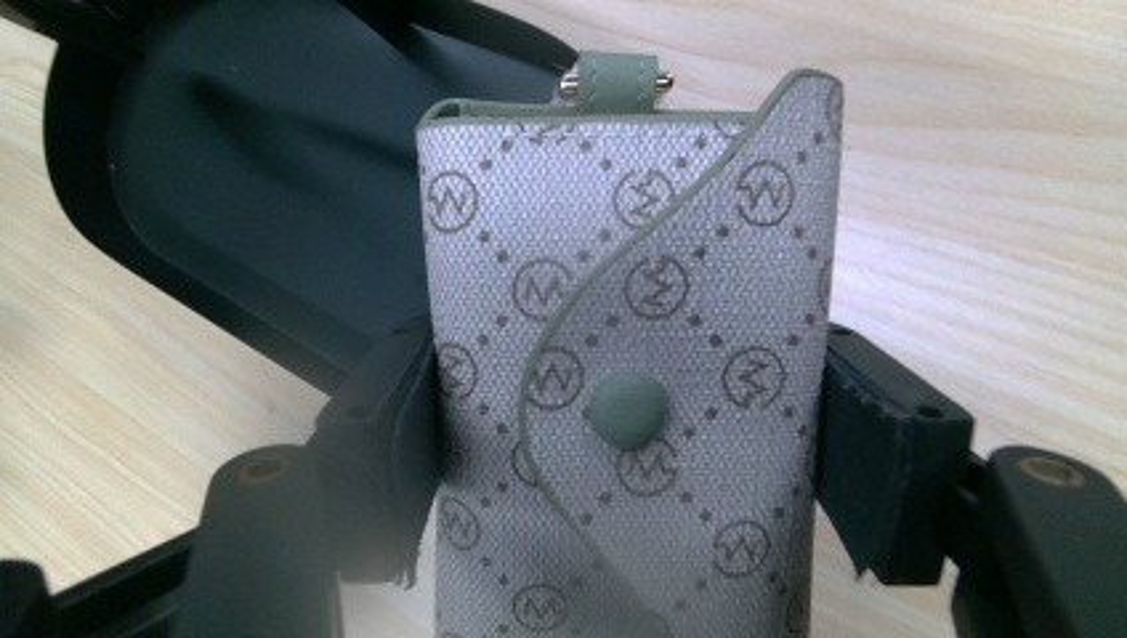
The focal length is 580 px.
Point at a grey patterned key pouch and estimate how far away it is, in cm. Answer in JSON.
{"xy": [628, 219], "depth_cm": 7.4}
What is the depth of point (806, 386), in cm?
7.8
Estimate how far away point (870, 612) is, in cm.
16.7
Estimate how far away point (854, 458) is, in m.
0.08
